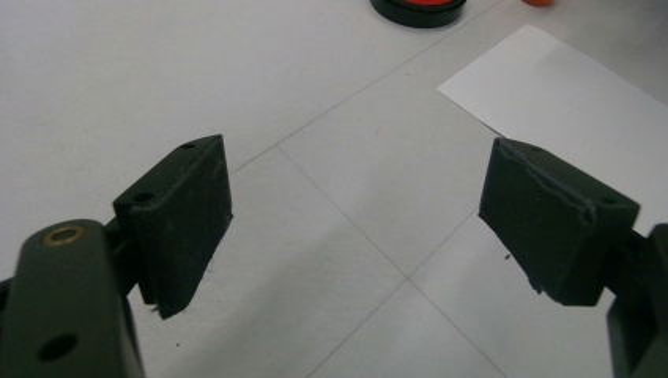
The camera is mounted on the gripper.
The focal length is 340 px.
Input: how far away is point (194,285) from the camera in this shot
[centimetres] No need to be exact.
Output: 8 centimetres
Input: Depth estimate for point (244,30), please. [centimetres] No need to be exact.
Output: 22 centimetres
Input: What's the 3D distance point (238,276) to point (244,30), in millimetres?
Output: 164 millimetres
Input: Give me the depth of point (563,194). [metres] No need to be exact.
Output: 0.07 metres
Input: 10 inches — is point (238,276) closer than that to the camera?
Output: yes
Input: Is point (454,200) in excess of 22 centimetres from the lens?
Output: no
